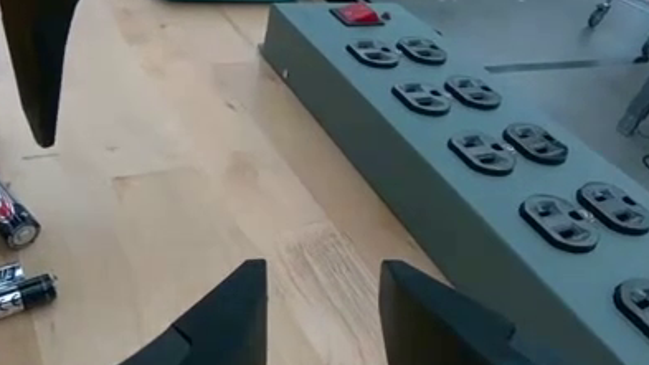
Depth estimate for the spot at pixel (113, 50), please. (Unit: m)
0.342
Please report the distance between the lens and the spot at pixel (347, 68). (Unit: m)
0.308
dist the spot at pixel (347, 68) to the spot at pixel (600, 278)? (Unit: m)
0.166
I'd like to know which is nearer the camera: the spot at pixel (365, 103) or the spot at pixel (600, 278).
spot at pixel (600, 278)
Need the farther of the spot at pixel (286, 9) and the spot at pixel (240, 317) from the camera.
spot at pixel (286, 9)
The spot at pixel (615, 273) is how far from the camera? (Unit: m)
0.222
